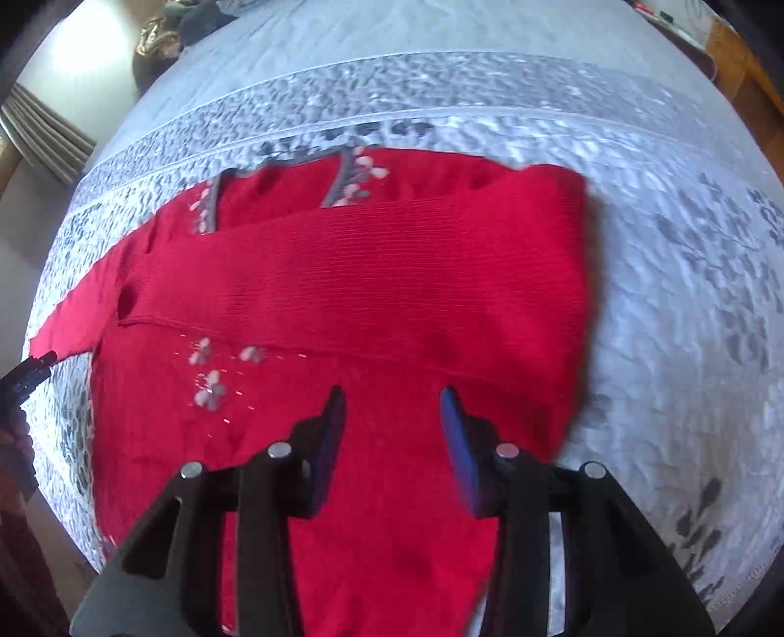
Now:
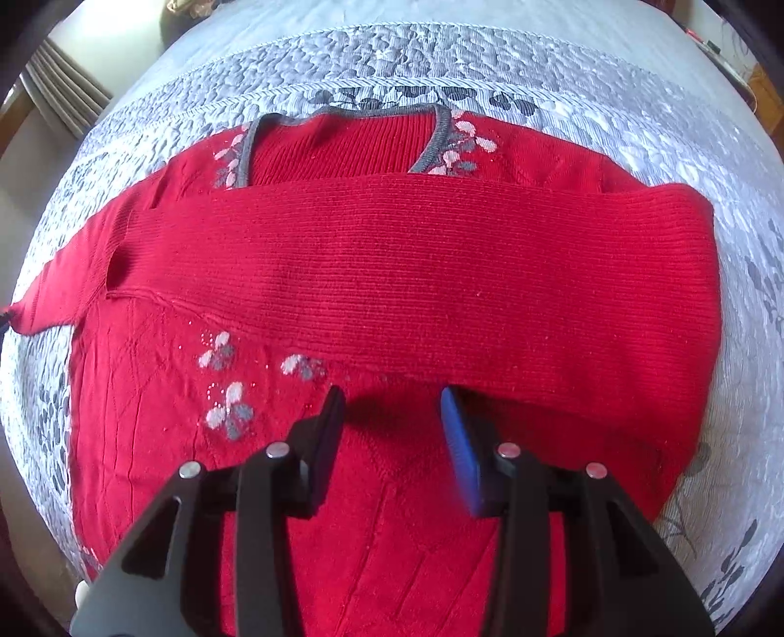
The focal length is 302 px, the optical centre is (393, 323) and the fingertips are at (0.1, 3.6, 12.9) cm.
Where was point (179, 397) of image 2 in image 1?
[176, 387]
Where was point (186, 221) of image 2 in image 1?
[173, 260]
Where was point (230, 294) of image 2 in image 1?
[206, 310]
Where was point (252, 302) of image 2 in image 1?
[221, 314]
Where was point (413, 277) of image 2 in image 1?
[323, 284]
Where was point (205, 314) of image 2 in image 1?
[191, 326]
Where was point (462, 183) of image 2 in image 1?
[356, 209]
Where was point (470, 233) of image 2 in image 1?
[360, 247]
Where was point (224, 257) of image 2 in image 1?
[200, 283]
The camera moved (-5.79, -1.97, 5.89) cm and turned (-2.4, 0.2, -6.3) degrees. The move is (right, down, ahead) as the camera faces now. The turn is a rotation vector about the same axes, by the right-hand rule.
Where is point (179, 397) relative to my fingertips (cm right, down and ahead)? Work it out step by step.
In image 1: (176, 387)
Lens distortion: too large to triangulate
Estimated depth ≈ 14.2 cm
Right of the camera ≈ -12.7 cm
Down from the camera ≈ 4.5 cm
From the fingertips = (right, down, depth) − fingertips = (-12.7, 4.5, 14.2) − (0.1, 3.6, 12.9) = (-12.8, 0.9, 1.3) cm
Is that point where the fingertips would close? no
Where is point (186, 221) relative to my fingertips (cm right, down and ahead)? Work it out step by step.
In image 1: (173, 260)
Lens distortion: too large to triangulate
Estimated depth ≈ 17.3 cm
Right of the camera ≈ -15.2 cm
Down from the camera ≈ -7.5 cm
From the fingertips = (right, down, depth) − fingertips = (-15.2, -7.5, 17.3) − (0.1, 3.6, 12.9) = (-15.3, -11.1, 4.4) cm
Is that point where the fingertips would close? no
